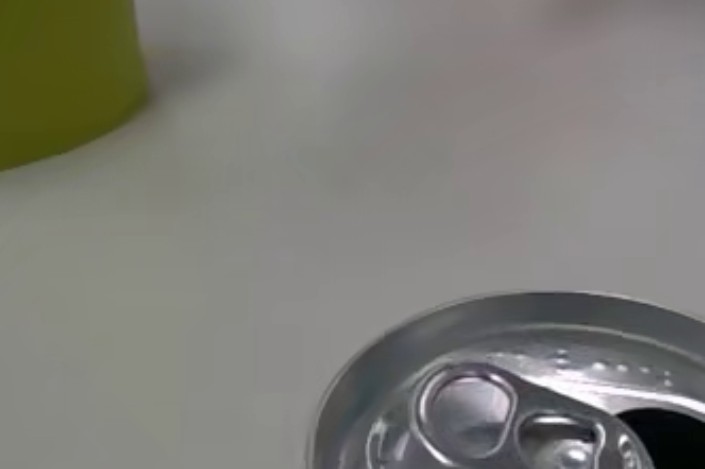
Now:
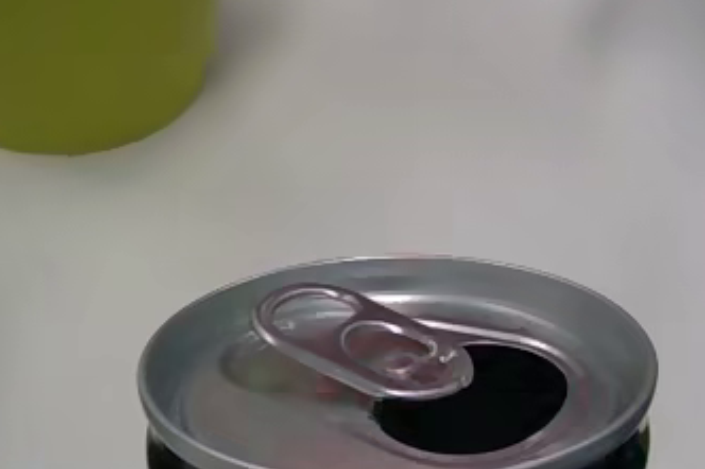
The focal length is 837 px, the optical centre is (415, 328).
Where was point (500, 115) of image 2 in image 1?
[479, 75]
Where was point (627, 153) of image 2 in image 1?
[637, 76]
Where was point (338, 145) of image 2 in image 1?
[294, 120]
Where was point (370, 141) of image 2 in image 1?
[331, 112]
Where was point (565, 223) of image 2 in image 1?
[578, 132]
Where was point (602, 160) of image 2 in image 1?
[608, 84]
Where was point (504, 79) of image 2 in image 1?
[478, 53]
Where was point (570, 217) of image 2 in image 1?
[582, 127]
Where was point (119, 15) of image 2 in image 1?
out of view
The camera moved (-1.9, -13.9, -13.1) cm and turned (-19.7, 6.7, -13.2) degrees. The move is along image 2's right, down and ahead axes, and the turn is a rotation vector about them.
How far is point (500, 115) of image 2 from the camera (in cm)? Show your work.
Same point in image 1: (479, 75)
Lens distortion: small
Corrected for the turn = (479, 75) rotated by (19.7, -6.7, 13.2) degrees = (487, -271)
Disparity in y = -271 − 115 = -386 px
Pixels from centre = -271 − 328 = -599 px
Depth = (focal length × move down − pixels from centre × move ahead) ÷ disparity = (837 × (-13.9) − (-599) × (-13.1)) ÷ (-386) = (-11634.3 − 7846.9) ÷ (-386) = -19481.2 ÷ (-386) = 50.5 cm
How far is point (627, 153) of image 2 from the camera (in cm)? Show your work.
Same point in image 1: (637, 76)
Lens distortion: small
Corrected for the turn = (637, 76) rotated by (19.7, -6.7, 13.2) degrees = (658, -213)
Disparity in y = -213 − 153 = -366 px
Pixels from centre = -213 − 328 = -541 px
Depth = (focal length × move down − pixels from centre × move ahead) ÷ disparity = (837 × (-13.9) − (-541) × (-13.1)) ÷ (-366) = (-11634.3 − 7087.1) ÷ (-366) = -18721.4 ÷ (-366) = 51.2 cm
